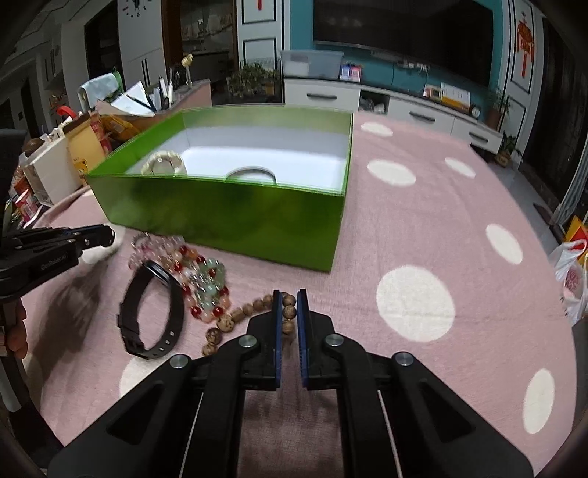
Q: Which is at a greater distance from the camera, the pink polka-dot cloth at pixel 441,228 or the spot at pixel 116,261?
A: the pink polka-dot cloth at pixel 441,228
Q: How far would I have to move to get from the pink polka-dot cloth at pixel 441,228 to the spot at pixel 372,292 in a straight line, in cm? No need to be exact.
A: 13 cm
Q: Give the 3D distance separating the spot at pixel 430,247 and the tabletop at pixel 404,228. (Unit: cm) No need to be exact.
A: 3 cm
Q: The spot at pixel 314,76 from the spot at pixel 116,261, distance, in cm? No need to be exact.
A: 183 cm
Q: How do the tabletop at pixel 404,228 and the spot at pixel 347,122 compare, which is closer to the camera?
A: the tabletop at pixel 404,228
